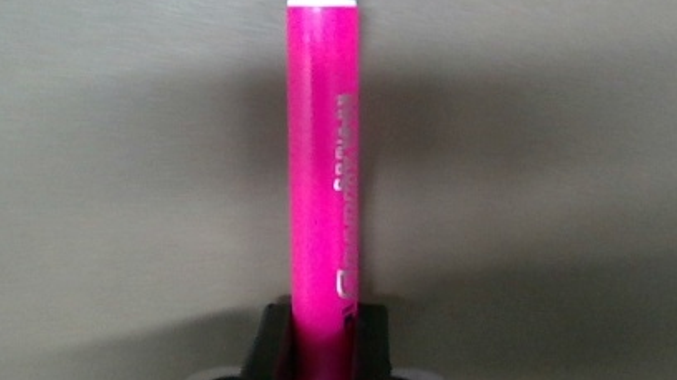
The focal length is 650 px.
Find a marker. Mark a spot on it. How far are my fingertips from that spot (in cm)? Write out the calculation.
Where the fingertips would meet: at (323, 344), depth ≈ 16.4 cm
Marker: at (322, 12), depth ≈ 12.8 cm
Ahead = object depth − fingertip depth = 12.8 − 16.4 = -3.6 cm
Right of the fingertips ≈ 0.2 cm
Down from the fingertips ≈ -8.0 cm
Distance = √(ahead² + right² + down²) = √((-3.6)² + 0.2² + (-8.0)²) = 8.8 cm
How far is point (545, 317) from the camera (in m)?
0.160
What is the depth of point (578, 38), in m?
0.149
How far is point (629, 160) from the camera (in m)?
0.154
